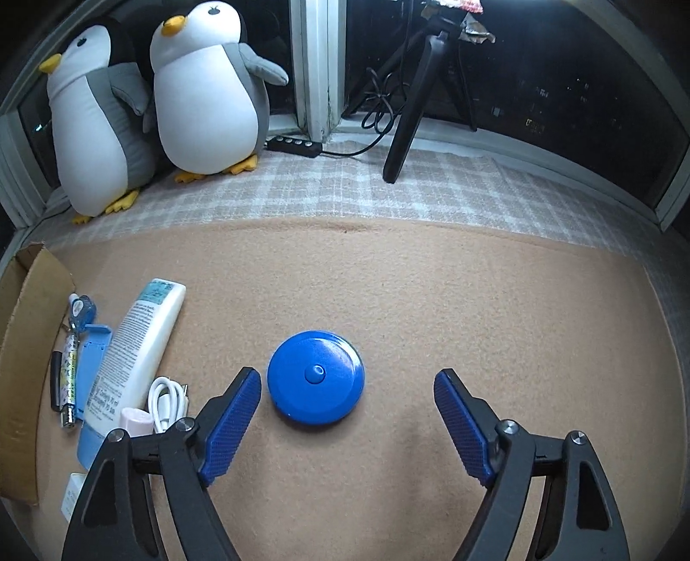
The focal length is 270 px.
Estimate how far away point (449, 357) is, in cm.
14.8
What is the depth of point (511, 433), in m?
0.065
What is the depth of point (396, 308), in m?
0.165
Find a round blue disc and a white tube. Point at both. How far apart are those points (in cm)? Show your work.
Round blue disc: at (315, 370), depth: about 12.7 cm
White tube: at (133, 357), depth: about 11.7 cm
Offset across the image: about 11.0 cm
Depth offset = 12.7 - 11.7 = 1.0 cm
Distance = sqrt(offset across the image^2 + depth offset^2) = sqrt(11.0^2 + 1.0^2) = 11.0 cm
